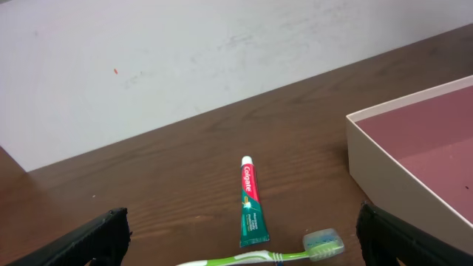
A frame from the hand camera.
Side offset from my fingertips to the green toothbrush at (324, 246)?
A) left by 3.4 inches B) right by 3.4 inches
B)

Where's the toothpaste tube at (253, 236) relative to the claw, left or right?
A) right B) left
A)

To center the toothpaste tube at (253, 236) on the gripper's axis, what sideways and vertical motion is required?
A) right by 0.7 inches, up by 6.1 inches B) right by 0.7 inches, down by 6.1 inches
B)

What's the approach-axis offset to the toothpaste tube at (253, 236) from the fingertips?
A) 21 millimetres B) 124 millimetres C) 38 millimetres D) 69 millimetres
B)

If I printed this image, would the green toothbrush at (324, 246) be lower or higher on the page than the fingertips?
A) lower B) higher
A)

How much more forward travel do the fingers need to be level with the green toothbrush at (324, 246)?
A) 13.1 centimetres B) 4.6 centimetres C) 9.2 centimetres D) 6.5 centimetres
C)

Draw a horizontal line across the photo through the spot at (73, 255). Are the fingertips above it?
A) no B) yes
B)

